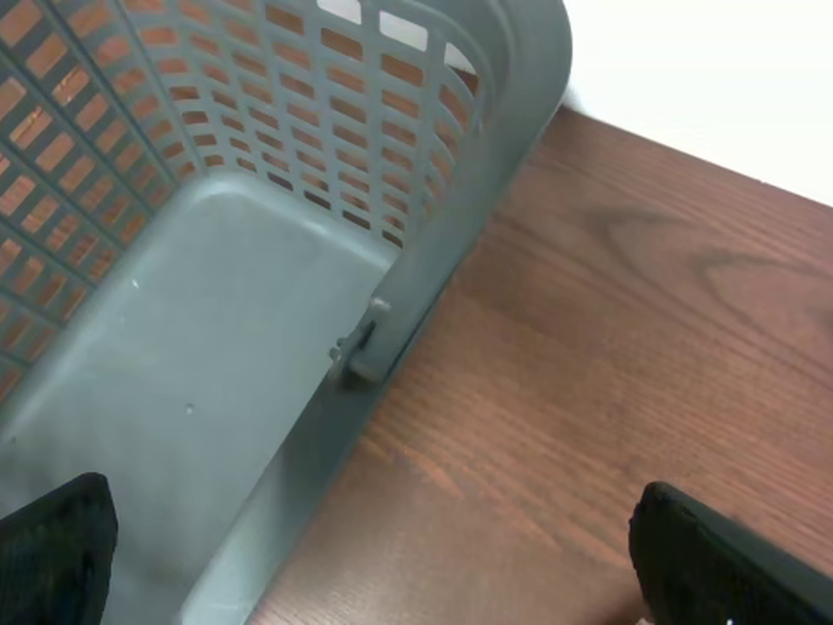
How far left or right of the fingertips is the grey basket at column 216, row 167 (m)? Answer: left by 0.134 meters
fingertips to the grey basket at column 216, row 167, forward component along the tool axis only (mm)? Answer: 392 millimeters
